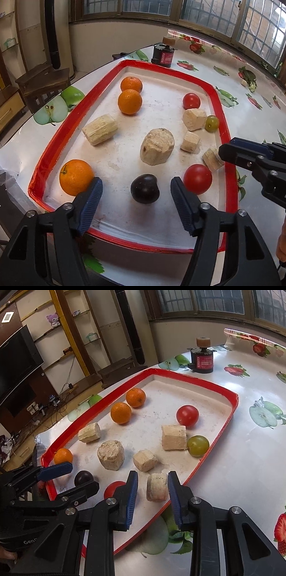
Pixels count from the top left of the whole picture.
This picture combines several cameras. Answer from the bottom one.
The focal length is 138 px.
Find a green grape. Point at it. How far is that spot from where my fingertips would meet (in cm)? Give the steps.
Where the fingertips would meet: pixel (152, 477), depth: about 12.9 cm
Green grape: pixel (198, 445), depth: about 15.2 cm
Forward = object depth - fingertip depth = 15.2 - 12.9 = 2.3 cm
Right of the fingertips: about 5.3 cm
Down from the fingertips: about -2.9 cm
Distance = sqrt(forward^2 + right^2 + down^2) = sqrt(2.3^2 + 5.3^2 + (-2.9)^2) = 6.5 cm
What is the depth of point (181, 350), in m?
1.497
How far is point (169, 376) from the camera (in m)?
0.262
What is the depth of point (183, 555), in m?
0.099
